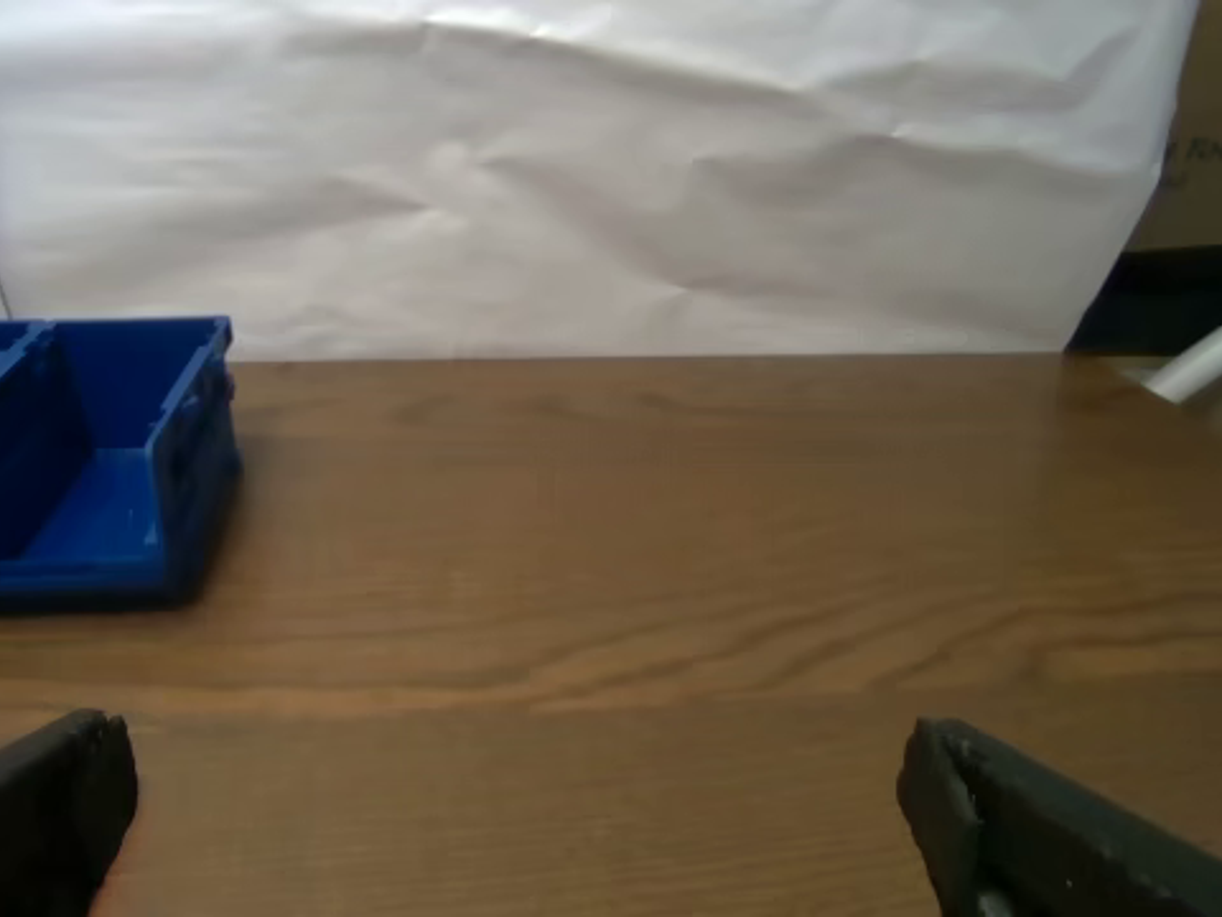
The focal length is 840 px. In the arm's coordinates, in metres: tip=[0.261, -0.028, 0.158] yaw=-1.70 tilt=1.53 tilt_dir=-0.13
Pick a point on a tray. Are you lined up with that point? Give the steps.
Tray: pixel (75, 485)
Going straight down, the gripper lands: below the picture
Offset right in the picture ≈ -0.250 m
Offset up in the picture ≈ 0.312 m
Picture right, in the arm's axes = (cos(yaw), sin(yaw)) = (cos(-1.70), sin(-1.70)) = (-0.129, -0.992)
Picture up, in the arm's axes = (-sin(yaw), cos(yaw)) = (0.992, -0.129)
Move = offset right * picture right + offset up * picture up = -0.250 * (-0.129, -0.992) + 0.312 * (0.992, -0.129) = (0.342, 0.208) m
New position = tip + move = (0.261, -0.028) + (0.342, 0.208) = (0.603, 0.180) m
Length of the move = sqrt(0.342^2 + 0.208^2) = 0.400 m
Lined up (within 0.02 m)? 0.400 >= 0.02, so no
